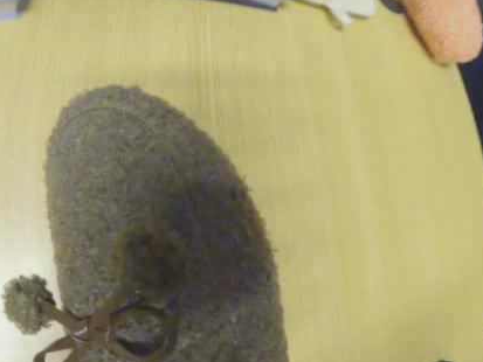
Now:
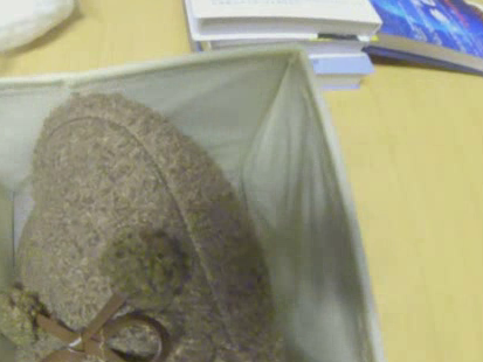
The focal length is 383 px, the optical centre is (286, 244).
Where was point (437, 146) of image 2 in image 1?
[89, 81]
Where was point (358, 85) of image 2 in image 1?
[17, 14]
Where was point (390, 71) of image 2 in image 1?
out of view
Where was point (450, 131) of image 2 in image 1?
[127, 63]
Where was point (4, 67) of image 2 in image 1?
out of view
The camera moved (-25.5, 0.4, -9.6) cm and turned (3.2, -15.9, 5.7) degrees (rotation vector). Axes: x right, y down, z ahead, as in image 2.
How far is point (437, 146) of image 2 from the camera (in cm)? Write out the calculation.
Match in image 1: (89, 81)
Lens distortion: too large to triangulate
Depth by eye: about 38.0 cm
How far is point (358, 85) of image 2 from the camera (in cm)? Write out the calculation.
Match in image 1: (17, 14)
Lens distortion: too large to triangulate
Depth by eye: about 35.9 cm
